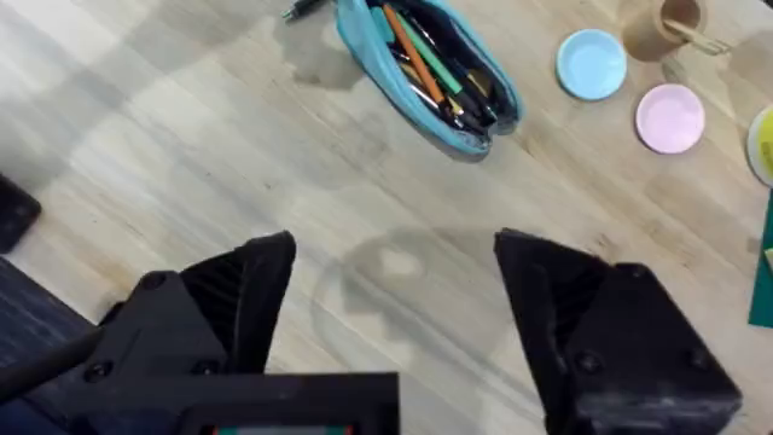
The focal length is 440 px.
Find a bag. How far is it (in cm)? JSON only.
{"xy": [364, 24], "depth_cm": 43.6}
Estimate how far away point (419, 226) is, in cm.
50.3
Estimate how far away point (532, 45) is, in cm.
50.7
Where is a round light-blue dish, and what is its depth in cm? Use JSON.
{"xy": [592, 64], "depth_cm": 50.1}
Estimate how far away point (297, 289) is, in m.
0.498
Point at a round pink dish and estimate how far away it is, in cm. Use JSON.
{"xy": [669, 112], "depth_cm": 50.7}
